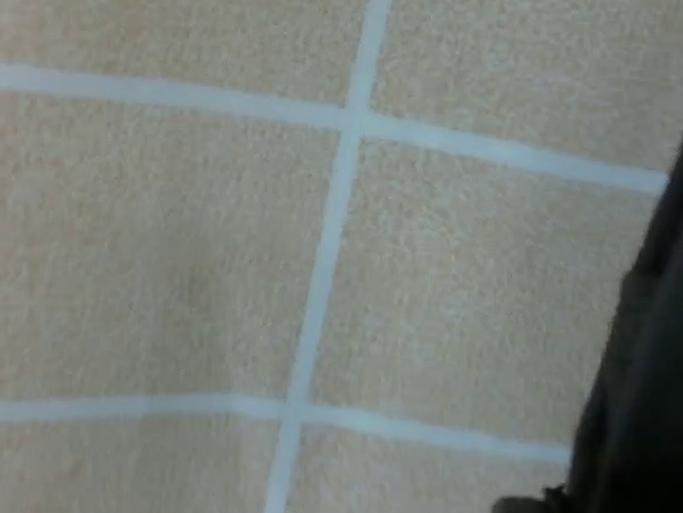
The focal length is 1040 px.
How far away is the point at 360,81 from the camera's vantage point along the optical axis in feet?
0.41

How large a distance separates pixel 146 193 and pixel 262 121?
1.6 cm

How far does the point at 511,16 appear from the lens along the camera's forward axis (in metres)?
0.13

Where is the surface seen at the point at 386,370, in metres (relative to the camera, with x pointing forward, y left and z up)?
(0.138, -0.006, -0.015)

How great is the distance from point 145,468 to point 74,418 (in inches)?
0.44

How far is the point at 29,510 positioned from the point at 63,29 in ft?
0.20

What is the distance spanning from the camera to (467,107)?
129mm

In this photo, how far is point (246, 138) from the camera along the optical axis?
12.7cm

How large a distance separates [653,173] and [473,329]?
0.100ft

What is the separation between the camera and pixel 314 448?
14.0 centimetres

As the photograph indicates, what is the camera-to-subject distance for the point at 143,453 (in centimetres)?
13.8

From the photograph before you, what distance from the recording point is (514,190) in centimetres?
13.2

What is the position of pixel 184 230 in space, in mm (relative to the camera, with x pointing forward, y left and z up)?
(129, 19, 3)

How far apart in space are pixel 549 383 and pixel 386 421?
23 mm

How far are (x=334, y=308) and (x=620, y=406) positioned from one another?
4.0 centimetres

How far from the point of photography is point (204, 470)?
0.457ft

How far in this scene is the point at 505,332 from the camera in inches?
5.40

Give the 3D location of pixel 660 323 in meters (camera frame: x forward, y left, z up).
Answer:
(0.132, -0.041, -0.009)
